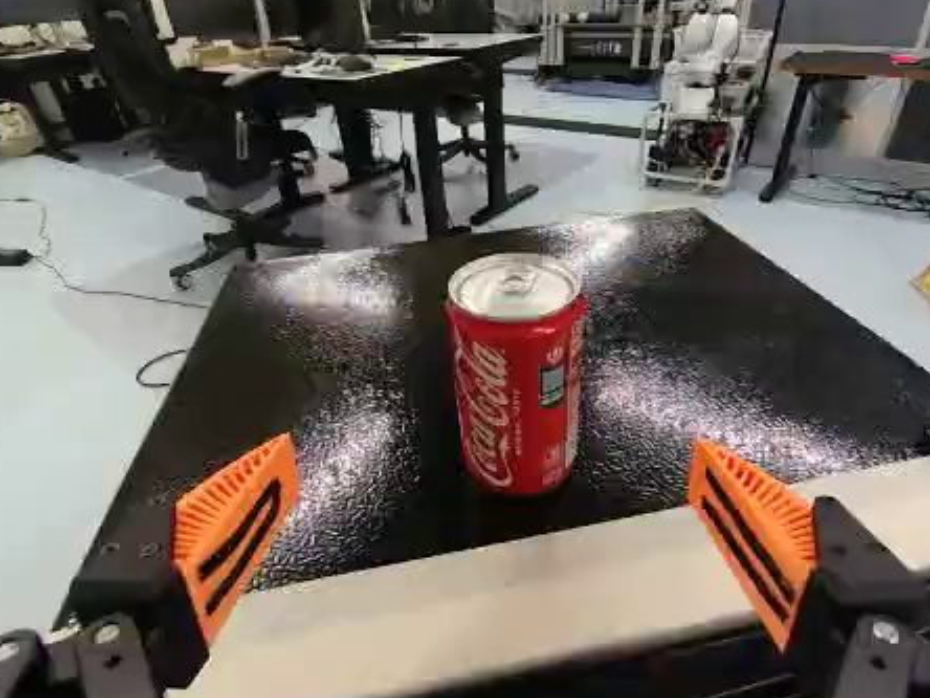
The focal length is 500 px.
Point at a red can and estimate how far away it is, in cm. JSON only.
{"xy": [516, 304], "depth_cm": 19.5}
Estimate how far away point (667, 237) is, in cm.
47.6
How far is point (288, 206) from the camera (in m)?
2.749
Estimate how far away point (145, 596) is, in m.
0.108
